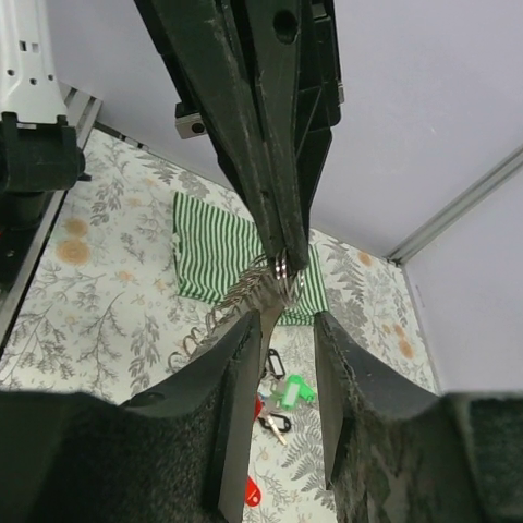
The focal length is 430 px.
**How far does the red tag at 254,496 sit from the gripper fingertips?**
~41.2 cm

